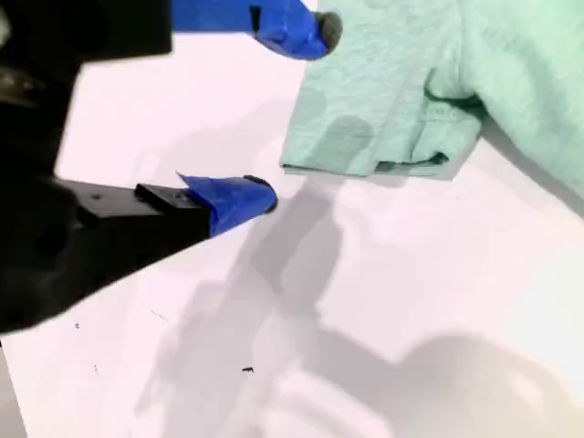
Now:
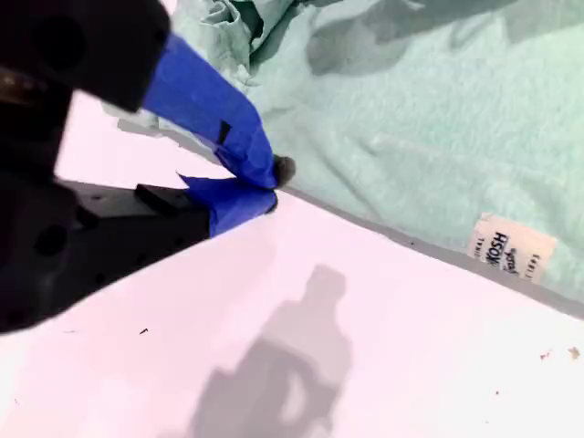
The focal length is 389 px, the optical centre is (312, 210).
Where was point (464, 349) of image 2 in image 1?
out of view
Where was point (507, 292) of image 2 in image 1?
out of view
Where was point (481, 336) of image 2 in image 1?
out of view
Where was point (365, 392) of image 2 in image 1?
out of view
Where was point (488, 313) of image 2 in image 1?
out of view
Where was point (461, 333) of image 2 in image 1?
out of view
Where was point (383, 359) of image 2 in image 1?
out of view
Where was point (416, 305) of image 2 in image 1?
out of view
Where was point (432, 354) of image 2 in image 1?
out of view
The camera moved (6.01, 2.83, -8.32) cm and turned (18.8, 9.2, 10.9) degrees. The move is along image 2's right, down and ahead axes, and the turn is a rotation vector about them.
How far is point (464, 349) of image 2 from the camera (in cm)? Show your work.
In image 1: out of view, so can't triangulate
Depth ≈ 11.7 cm
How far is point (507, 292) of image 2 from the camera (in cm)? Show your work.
In image 1: out of view, so can't triangulate
Depth ≈ 11.7 cm
